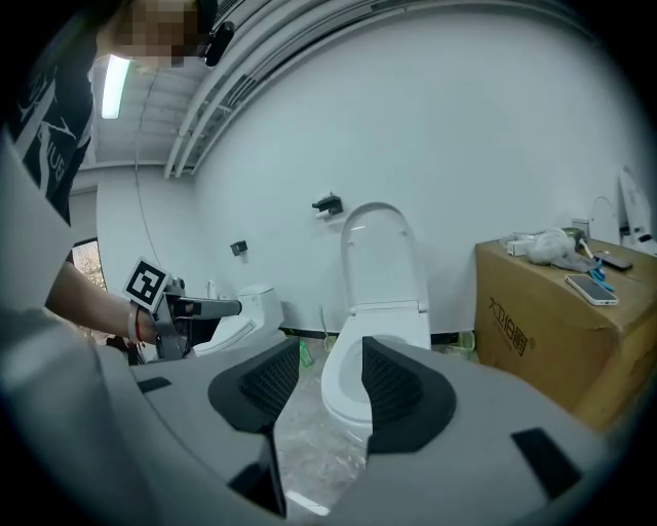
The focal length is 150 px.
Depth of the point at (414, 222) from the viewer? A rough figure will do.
around 80 cm
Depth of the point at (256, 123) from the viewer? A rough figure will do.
around 113 cm
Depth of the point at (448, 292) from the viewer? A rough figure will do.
around 78 cm
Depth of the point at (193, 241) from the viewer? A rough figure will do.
around 189 cm
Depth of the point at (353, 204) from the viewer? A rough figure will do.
around 94 cm
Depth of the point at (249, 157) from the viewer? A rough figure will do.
around 125 cm
